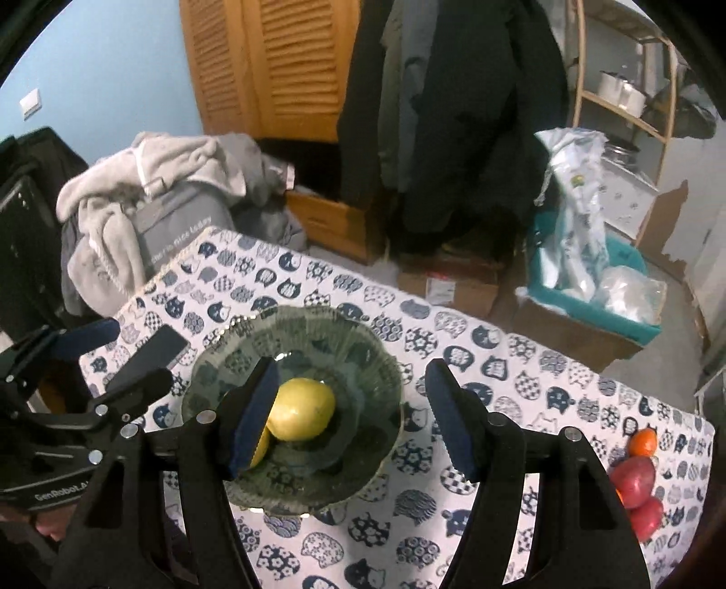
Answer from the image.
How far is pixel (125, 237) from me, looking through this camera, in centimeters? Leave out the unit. 37.1
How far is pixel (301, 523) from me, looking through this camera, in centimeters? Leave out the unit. 20.6
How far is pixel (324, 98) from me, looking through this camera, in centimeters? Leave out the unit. 59.0
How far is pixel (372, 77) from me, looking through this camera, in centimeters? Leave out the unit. 43.8
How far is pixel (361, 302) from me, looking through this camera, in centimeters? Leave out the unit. 37.2
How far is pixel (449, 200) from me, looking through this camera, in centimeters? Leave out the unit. 51.7
